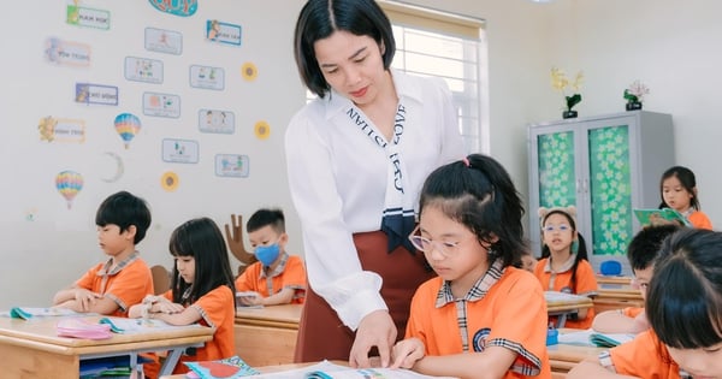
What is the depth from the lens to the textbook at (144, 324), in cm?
264.5
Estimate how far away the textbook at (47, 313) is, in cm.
308.1
